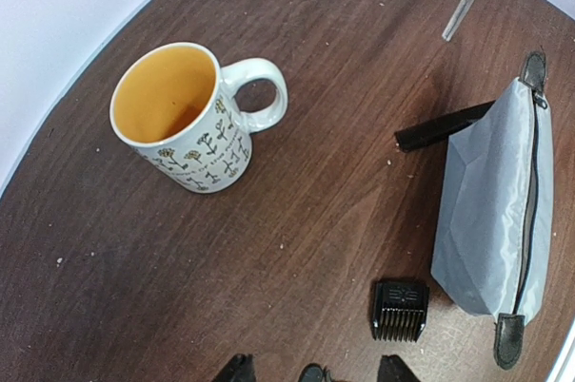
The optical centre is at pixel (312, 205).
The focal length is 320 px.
> State the position of the grey pouch relative to the fingertips of the gripper as x, y, z values in inches, with the camera axes being x right, y up, z backward.
(4.9, 2.2, -4.5)
